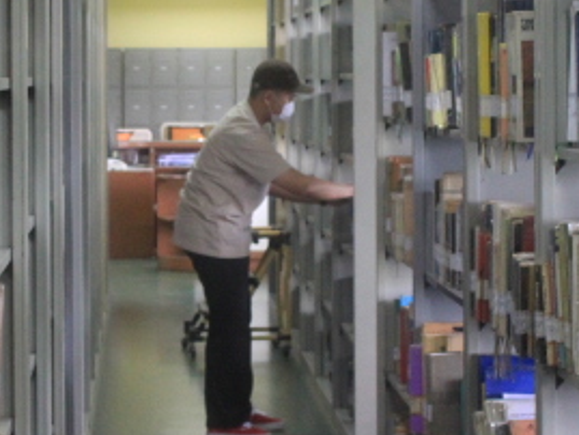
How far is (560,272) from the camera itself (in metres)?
3.11

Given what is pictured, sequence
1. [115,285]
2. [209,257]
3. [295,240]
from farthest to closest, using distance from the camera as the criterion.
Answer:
[115,285]
[295,240]
[209,257]

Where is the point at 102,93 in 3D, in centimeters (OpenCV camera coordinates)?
(-123, -81, 941)

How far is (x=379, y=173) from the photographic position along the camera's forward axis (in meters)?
5.42

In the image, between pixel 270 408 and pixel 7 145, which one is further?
pixel 270 408

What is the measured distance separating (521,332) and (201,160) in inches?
127

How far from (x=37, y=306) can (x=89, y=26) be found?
3.67 m

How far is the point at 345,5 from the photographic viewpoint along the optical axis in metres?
6.43

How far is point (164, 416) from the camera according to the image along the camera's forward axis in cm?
704

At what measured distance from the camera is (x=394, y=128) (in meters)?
5.42

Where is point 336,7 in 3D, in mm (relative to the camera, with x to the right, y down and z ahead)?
(214, -947, 6490)

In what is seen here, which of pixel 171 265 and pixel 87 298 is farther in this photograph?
pixel 171 265

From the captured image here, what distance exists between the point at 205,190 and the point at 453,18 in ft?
6.73

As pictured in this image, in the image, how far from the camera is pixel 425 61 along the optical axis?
4.50 meters

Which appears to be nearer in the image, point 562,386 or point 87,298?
point 562,386

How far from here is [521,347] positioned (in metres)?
3.40

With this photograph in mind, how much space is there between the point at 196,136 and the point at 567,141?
497 inches

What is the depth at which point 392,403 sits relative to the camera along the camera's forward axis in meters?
5.37

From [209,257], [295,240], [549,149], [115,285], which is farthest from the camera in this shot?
[115,285]

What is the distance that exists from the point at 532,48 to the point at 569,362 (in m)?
0.77

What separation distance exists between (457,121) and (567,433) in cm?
121

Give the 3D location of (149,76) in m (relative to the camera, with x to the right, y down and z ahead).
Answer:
(-1.78, -1.79, 18.20)

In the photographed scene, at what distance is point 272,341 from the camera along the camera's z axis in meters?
8.99
